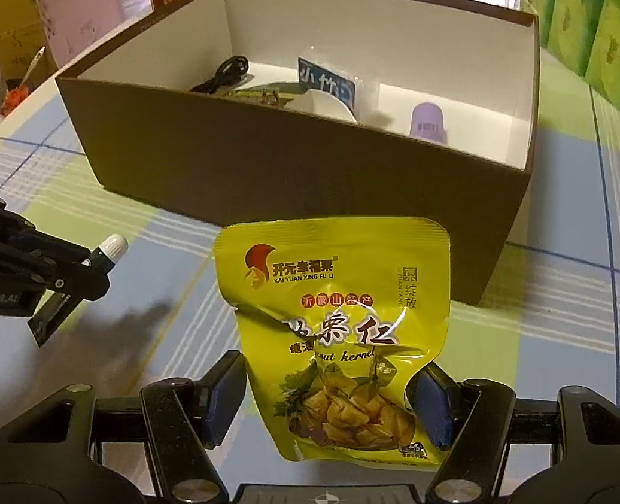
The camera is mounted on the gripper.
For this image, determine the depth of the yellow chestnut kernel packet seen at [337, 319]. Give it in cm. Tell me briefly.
From the lens, the yellow chestnut kernel packet seen at [337, 319] is about 14cm away.
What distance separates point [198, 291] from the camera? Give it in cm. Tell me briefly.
Point [198, 291] lies at roughly 31cm from the camera.
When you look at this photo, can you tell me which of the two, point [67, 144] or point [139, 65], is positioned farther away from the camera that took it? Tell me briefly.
Depth comparison of point [67, 144] and point [139, 65]: the farther is point [67, 144].
